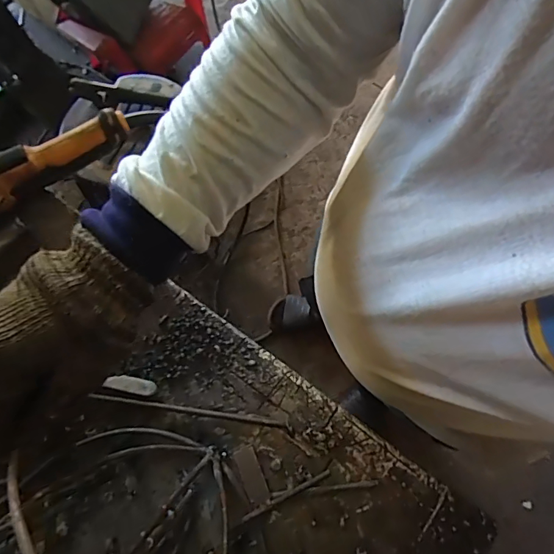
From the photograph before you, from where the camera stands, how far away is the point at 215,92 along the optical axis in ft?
0.95

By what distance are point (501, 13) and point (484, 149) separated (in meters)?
0.06

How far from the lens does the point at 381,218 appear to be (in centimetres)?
28.3

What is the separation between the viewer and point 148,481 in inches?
14.81

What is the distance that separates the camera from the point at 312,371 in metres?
1.29

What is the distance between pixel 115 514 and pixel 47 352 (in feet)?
0.56

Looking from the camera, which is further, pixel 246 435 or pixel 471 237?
pixel 246 435

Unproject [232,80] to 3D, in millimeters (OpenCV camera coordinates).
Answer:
(-30, -132, 284)

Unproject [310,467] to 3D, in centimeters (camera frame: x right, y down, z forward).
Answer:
(2.8, 15.0, 36.4)

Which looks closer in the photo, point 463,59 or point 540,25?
point 540,25

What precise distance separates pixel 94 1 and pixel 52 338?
1.36 meters

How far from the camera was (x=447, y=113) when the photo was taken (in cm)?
20.3

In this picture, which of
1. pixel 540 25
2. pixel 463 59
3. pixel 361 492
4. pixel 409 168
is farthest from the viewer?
pixel 361 492

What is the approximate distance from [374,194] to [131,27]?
1.42 m

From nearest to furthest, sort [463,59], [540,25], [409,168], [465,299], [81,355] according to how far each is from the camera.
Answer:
[540,25] < [463,59] < [465,299] < [409,168] < [81,355]

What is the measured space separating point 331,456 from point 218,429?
0.311 feet

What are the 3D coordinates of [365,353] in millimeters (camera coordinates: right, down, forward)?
(67, 56, 330)

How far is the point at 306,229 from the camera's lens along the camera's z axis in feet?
4.62

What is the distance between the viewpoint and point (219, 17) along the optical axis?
1753 mm

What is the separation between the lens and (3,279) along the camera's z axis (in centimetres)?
43.2

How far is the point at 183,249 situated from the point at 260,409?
0.495ft

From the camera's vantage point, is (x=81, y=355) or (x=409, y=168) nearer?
(x=409, y=168)

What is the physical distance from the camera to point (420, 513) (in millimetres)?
346
